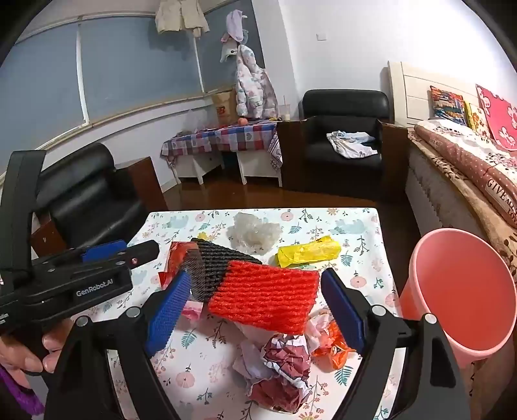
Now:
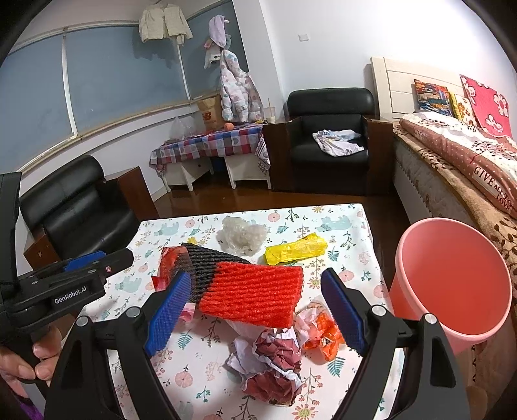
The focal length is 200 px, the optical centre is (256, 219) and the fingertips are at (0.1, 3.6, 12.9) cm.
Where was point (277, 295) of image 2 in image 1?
[292, 300]
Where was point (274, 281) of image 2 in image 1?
[289, 284]
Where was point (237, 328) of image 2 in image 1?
[246, 331]
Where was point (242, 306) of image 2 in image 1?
[254, 309]
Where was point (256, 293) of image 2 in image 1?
[269, 296]
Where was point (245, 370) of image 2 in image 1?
[251, 375]
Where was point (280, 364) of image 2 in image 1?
[289, 371]
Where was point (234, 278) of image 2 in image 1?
[246, 278]
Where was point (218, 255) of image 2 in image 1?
[229, 253]
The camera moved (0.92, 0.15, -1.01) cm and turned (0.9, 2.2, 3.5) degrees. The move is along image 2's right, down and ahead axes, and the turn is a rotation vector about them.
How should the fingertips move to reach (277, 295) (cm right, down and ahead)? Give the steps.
In image 1: (292, 300)
Lens distortion: too large to triangulate
Depth ≈ 16.2 cm
Right of the camera ≈ 1.8 cm
Down from the camera ≈ 6.6 cm
Offset = (right, down, depth) - fingertips = (1.8, 6.6, 16.2) - (0.1, 3.6, 12.9) = (1.7, 3.0, 3.3) cm
If I closed now, would that point be between the fingertips? no
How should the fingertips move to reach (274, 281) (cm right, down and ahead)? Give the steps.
In image 1: (289, 284)
Lens distortion: too large to triangulate
Depth ≈ 17.5 cm
Right of the camera ≈ 1.6 cm
Down from the camera ≈ 5.6 cm
Offset = (right, down, depth) - fingertips = (1.6, 5.6, 17.5) - (0.1, 3.6, 12.9) = (1.5, 2.0, 4.6) cm
If I closed now, would that point be between the fingertips? no
